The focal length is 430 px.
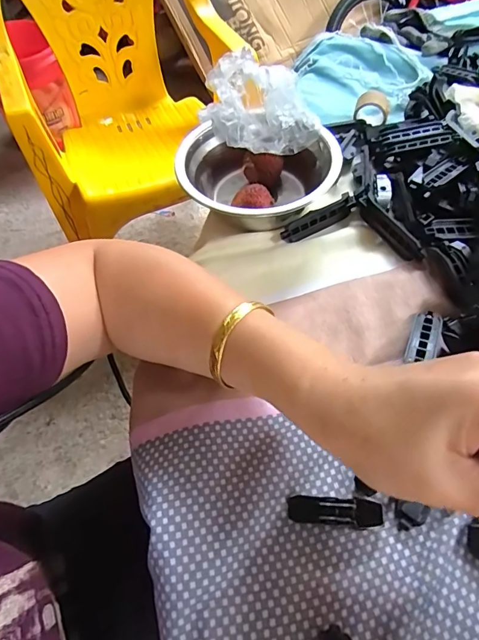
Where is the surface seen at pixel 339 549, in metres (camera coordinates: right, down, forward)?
(0.055, 0.126, 0.248)

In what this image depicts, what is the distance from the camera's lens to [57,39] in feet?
3.745

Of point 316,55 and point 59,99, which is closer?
point 316,55

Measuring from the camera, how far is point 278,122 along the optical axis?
0.365 metres

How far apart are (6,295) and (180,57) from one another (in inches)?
87.87

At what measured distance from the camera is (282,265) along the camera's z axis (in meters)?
0.349

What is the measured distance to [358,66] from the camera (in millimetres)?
493

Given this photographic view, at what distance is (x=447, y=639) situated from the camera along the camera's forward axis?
226 mm

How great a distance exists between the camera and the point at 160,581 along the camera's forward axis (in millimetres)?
242

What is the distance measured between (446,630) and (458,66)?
539 millimetres

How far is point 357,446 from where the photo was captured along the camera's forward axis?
18.3cm

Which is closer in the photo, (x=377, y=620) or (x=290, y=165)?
(x=377, y=620)

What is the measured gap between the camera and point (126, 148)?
1266 mm

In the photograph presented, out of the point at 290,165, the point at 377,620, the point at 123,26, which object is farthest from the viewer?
the point at 123,26

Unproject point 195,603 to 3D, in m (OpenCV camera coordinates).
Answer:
(-0.023, 0.146, 0.237)

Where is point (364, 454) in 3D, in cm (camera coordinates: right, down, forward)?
(5.2, 5.5, 18.2)

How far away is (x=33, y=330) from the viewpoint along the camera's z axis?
0.249m

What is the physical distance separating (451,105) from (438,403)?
0.367 m

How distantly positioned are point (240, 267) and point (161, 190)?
0.727 m

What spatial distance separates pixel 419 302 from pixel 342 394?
16.3 centimetres

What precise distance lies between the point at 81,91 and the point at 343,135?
1.069m

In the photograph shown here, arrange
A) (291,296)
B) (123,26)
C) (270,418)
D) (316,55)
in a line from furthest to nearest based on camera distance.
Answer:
(123,26) → (316,55) → (291,296) → (270,418)

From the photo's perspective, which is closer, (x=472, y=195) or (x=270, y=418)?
(x=270, y=418)
